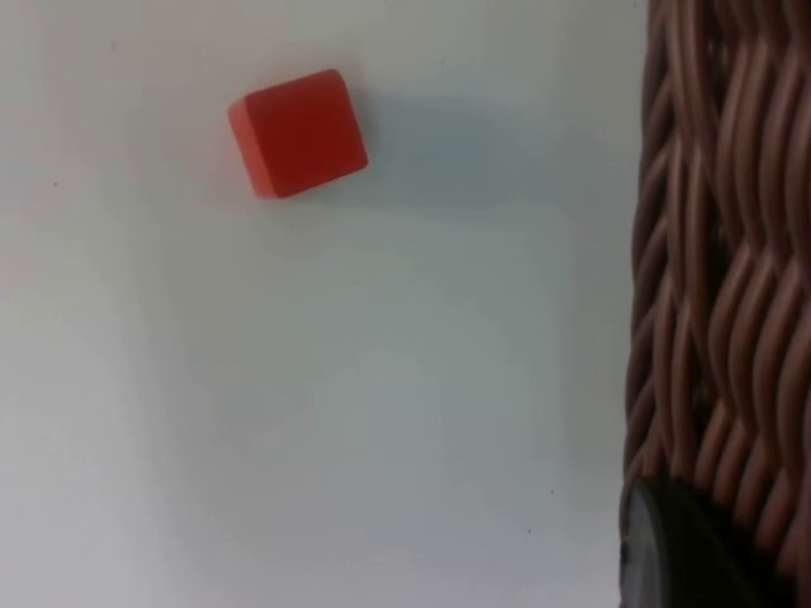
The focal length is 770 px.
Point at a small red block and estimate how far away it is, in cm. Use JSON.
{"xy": [297, 132], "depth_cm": 21.8}
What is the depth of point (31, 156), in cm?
22.0
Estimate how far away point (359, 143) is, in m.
0.23
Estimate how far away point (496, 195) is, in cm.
27.8
